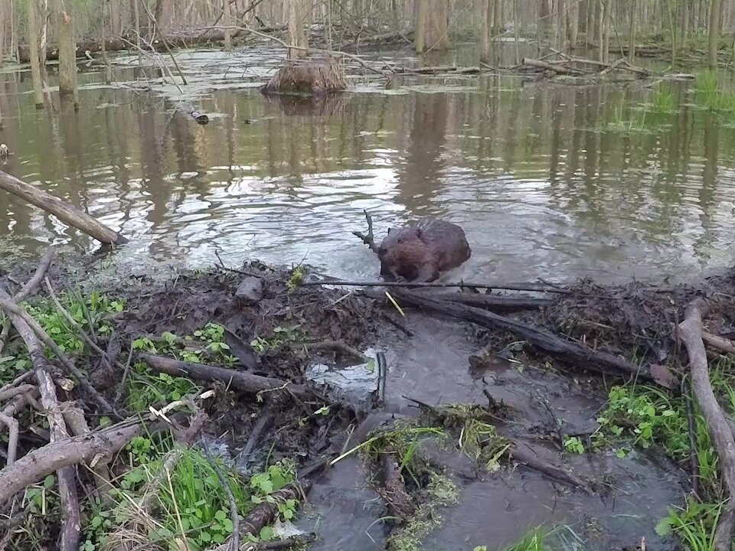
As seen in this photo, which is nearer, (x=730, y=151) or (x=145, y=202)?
(x=145, y=202)

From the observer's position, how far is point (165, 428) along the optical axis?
3669 millimetres

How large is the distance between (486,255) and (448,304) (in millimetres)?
1607

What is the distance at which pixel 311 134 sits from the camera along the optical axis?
12607 millimetres

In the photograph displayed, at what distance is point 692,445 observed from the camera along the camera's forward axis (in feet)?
11.3

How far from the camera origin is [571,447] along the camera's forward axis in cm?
365

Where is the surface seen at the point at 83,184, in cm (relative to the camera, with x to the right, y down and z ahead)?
(-334, -107, 924)

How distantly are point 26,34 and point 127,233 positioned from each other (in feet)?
86.6

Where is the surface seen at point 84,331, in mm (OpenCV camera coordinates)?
(-1610, 321, 4459)

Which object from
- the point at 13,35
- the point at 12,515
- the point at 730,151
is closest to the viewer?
the point at 12,515

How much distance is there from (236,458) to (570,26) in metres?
26.5

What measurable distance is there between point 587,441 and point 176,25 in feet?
111

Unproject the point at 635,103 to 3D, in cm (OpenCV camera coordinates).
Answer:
(529, -340, 1476)

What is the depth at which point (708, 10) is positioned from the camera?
32036 millimetres

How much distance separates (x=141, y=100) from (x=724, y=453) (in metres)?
15.3

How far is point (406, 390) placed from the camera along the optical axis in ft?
14.2

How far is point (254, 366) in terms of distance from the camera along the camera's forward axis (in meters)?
4.36

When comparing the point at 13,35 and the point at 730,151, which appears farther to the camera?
the point at 13,35

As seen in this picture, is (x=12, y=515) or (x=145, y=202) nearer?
(x=12, y=515)

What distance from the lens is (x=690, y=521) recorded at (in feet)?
9.95

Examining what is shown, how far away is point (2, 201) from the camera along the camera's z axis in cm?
857

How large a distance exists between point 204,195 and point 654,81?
43.9 ft

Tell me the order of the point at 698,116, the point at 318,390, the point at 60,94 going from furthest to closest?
the point at 60,94, the point at 698,116, the point at 318,390
